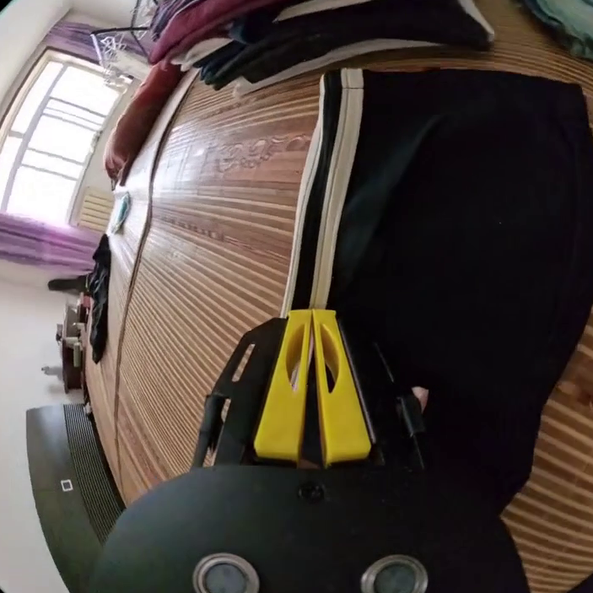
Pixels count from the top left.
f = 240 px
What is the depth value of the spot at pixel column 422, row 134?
0.098 m
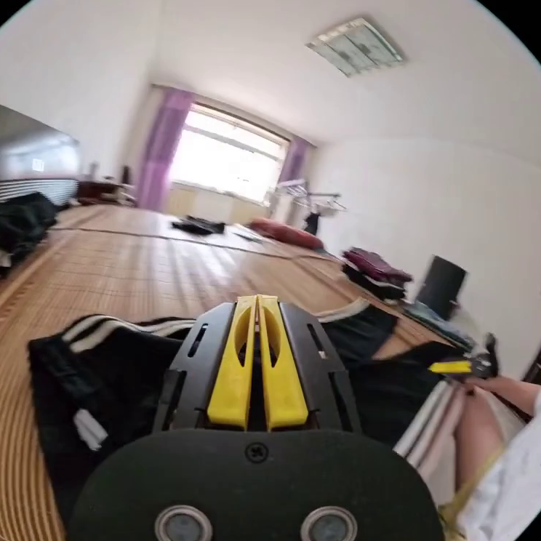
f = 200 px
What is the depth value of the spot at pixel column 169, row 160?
4.117 m
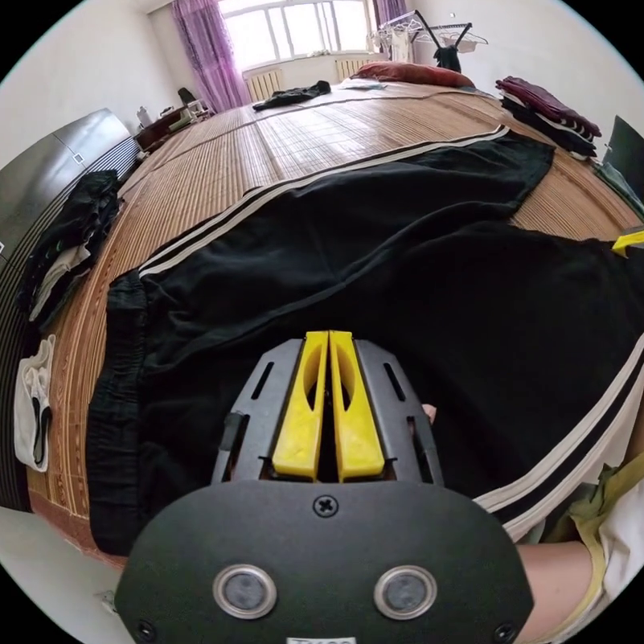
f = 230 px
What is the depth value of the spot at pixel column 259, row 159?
0.521 m
